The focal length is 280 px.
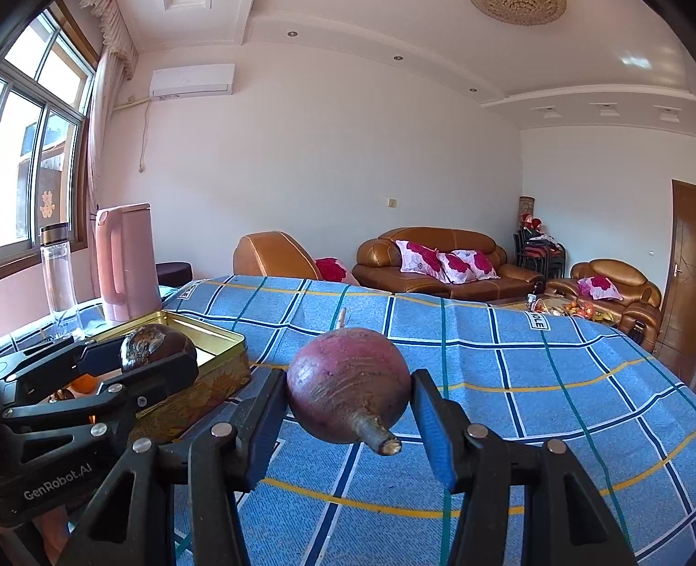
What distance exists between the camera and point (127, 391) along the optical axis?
0.081m

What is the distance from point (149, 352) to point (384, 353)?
0.370 feet

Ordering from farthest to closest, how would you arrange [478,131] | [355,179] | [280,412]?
1. [478,131]
2. [355,179]
3. [280,412]

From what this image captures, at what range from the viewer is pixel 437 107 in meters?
2.873

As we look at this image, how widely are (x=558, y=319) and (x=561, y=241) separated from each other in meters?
4.026

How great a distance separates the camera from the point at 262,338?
0.383 m

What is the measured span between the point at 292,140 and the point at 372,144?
83.6 centimetres

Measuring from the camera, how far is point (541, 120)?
116.70 inches

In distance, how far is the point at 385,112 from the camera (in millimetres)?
2654

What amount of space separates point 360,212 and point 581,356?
2.663 m

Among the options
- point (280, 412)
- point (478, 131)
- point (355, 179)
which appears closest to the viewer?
point (280, 412)

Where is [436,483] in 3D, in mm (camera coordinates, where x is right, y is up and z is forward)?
(66, -146, 162)

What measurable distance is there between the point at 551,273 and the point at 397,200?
2291mm

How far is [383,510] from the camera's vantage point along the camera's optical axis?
5.58 inches

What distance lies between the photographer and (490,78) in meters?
2.439

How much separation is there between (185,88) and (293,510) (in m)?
2.808

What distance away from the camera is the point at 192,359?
0.122 metres

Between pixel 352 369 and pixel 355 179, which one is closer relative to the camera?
pixel 352 369

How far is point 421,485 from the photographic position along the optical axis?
16.2 cm

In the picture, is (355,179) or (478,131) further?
(478,131)

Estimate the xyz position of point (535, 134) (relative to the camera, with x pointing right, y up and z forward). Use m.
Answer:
(2.960, 2.426, 3.301)

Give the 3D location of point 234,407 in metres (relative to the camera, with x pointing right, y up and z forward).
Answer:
(-0.113, -0.121, 0.244)

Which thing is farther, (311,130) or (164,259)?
(311,130)
